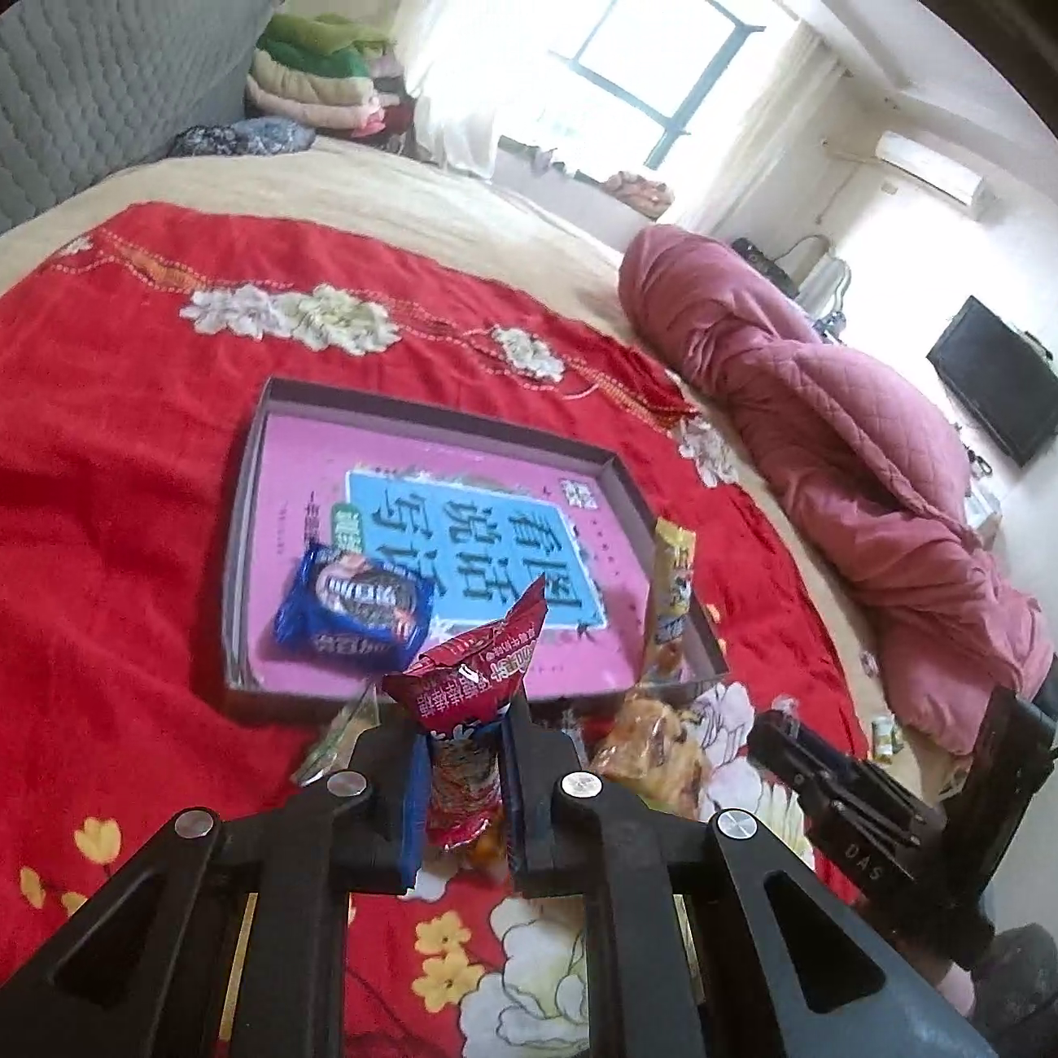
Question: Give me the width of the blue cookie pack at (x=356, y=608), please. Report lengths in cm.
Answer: ~7.1 centimetres

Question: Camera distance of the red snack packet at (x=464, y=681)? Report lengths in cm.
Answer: ~9.4 centimetres

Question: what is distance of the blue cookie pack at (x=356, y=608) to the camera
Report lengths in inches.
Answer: ~9.0 inches

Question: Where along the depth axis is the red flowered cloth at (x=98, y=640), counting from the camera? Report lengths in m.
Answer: ~0.181 metres

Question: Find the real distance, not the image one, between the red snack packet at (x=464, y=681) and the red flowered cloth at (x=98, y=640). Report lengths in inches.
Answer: ~7.5 inches

